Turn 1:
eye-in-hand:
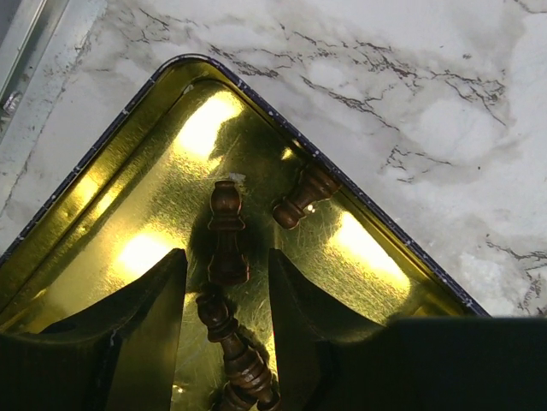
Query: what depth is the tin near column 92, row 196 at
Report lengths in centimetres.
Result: around 15.1 cm
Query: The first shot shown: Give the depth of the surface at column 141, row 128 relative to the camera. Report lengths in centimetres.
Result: around 13.8 cm
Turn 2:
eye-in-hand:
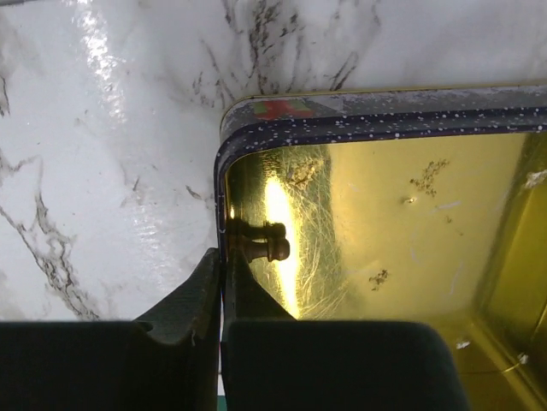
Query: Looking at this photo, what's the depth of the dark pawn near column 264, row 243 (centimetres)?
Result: around 17.0 cm
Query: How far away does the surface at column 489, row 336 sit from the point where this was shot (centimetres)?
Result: around 21.9 cm
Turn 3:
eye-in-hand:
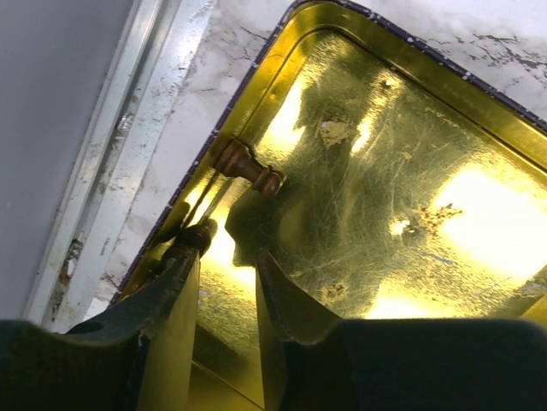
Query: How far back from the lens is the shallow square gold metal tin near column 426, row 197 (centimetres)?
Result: around 16.2 cm
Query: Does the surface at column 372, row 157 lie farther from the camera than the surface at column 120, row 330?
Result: yes
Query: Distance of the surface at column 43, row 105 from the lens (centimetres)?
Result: around 17.2 cm
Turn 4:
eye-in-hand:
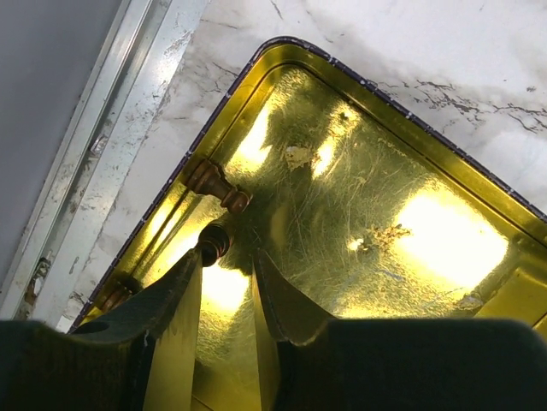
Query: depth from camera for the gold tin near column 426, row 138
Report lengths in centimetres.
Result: around 16.5 cm
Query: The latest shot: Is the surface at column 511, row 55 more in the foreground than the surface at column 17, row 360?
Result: no
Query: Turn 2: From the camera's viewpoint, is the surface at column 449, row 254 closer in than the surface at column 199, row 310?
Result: no
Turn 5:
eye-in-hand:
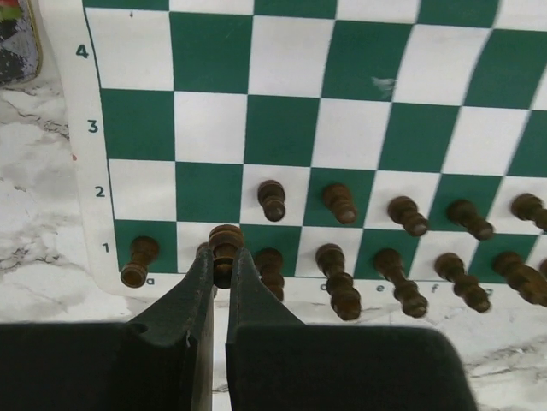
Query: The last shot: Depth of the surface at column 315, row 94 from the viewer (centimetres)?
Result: around 18.9 cm
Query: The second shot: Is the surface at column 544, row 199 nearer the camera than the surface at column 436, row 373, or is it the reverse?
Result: the surface at column 436, row 373
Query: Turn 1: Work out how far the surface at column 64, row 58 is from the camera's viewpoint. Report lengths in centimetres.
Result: around 16.8 cm
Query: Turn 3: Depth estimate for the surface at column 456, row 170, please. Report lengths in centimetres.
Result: around 15.8 cm
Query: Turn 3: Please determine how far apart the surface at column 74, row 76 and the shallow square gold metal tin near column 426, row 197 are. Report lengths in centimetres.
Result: around 17.9 cm
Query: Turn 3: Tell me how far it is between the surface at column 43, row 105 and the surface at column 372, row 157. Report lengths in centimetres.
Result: around 15.7 cm
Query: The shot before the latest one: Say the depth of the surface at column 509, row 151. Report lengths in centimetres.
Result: around 17.2 cm
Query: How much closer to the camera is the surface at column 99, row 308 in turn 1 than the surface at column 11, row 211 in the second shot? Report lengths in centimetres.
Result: 9.2 cm
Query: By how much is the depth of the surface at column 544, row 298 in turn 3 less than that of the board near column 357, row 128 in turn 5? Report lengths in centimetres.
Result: 3.4 cm
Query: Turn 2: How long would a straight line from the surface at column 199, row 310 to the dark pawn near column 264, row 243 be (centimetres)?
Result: around 8.7 cm
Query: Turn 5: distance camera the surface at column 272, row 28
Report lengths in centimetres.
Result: around 17.3 cm
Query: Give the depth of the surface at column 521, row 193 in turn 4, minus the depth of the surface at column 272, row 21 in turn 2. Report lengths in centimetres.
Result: 2.4 cm
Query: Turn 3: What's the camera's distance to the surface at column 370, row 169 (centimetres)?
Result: around 16.2 cm
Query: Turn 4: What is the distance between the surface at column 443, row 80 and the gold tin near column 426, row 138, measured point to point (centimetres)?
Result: around 2.6 cm
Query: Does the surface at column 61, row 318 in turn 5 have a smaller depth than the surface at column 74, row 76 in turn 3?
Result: no
